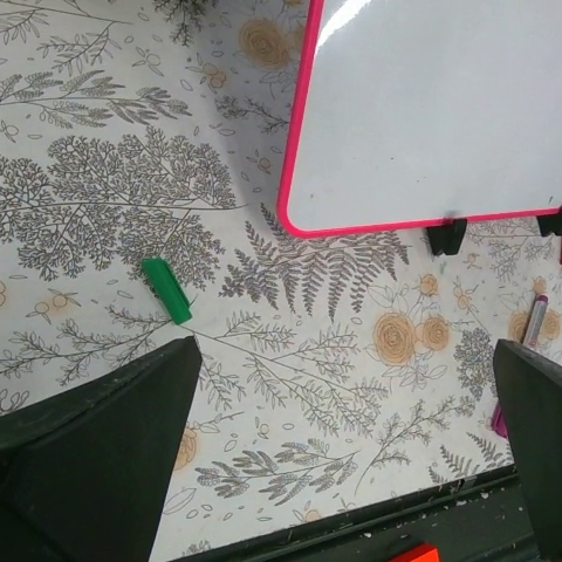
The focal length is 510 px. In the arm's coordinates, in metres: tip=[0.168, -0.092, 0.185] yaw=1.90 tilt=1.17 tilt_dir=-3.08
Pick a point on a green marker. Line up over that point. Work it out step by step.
Green marker: at (157, 269)
Going straight down, the gripper lands at: (189, 373)
Offset right in the image ≈ -0.025 m
Offset up in the image ≈ 0.058 m
Image right, in the arm's axes = (cos(yaw), sin(yaw)) = (cos(1.90), sin(1.90)) = (-0.323, 0.946)
Image up, in the arm's axes = (-sin(yaw), cos(yaw)) = (-0.946, -0.323)
Move = offset right · image right + offset up · image up = -0.025 · (-0.323, 0.946) + 0.058 · (-0.946, -0.323) = (-0.047, -0.042) m
Goal = tip + move = (0.168, -0.092) + (-0.047, -0.042) = (0.121, -0.134) m
Length of the move = √((-0.047)² + (-0.042)²) = 0.063 m
Lined up before moving (within 0.02 m)? 0.063 ≥ 0.02, so no
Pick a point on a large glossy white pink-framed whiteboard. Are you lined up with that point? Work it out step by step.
Large glossy white pink-framed whiteboard: at (488, 108)
Going straight down, the gripper lands at: (189, 373)
Offset right in the image ≈ 0.170 m
Offset up in the image ≈ 0.182 m
Image right, in the arm's axes = (cos(yaw), sin(yaw)) = (cos(1.90), sin(1.90)) = (-0.323, 0.946)
Image up, in the arm's axes = (-sin(yaw), cos(yaw)) = (-0.946, -0.323)
Move = offset right · image right + offset up · image up = 0.170 · (-0.323, 0.946) + 0.182 · (-0.946, -0.323) = (-0.227, 0.102) m
Goal = tip + move = (0.168, -0.092) + (-0.227, 0.102) = (-0.059, 0.010) m
Length of the move = √((-0.227)² + 0.102²) = 0.249 m
Lined up (within 0.02 m)? 0.249 ≥ 0.02, so no
